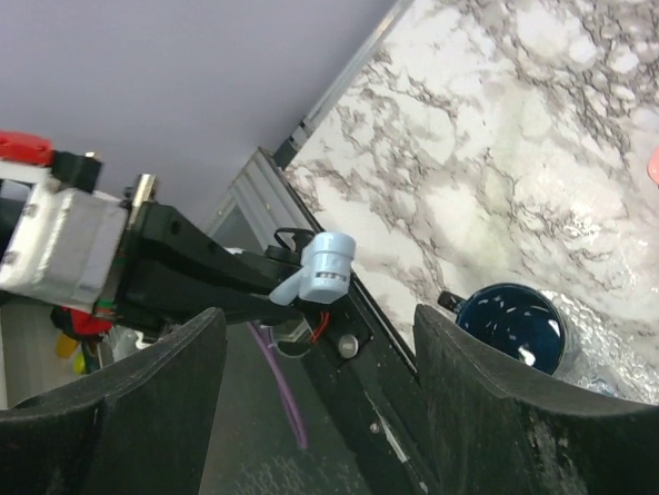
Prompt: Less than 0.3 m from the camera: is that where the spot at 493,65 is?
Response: no

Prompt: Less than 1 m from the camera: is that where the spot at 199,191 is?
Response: yes

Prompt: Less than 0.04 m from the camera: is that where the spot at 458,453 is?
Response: no

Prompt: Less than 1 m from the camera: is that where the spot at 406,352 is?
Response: yes

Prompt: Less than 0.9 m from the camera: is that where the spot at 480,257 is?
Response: yes

